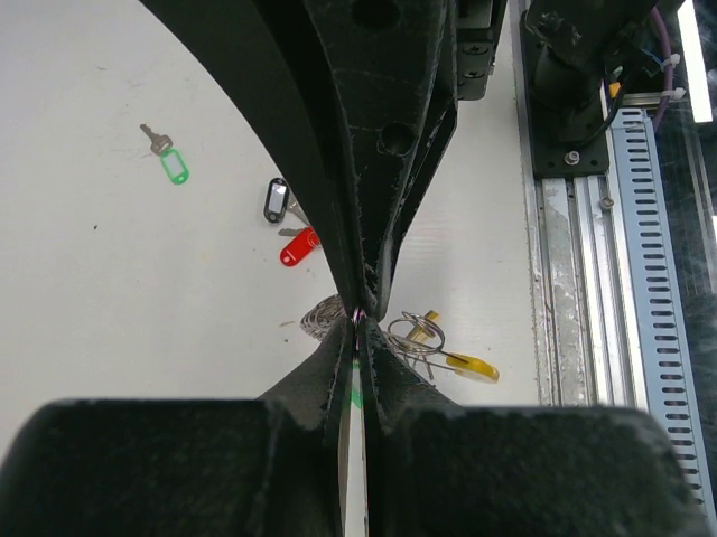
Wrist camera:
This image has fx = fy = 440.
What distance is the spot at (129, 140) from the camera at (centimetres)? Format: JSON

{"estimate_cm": 51.4}

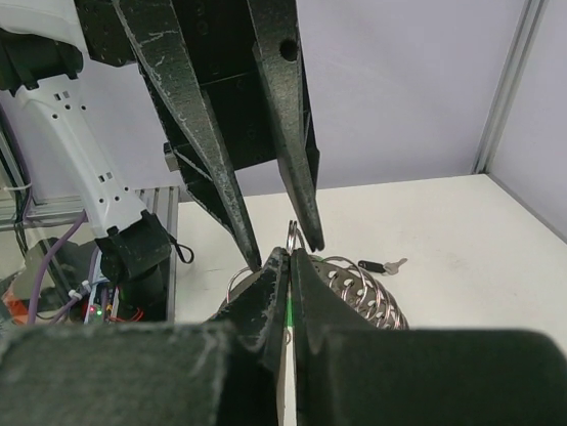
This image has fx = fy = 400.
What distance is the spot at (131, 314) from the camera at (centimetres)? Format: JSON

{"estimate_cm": 57.5}

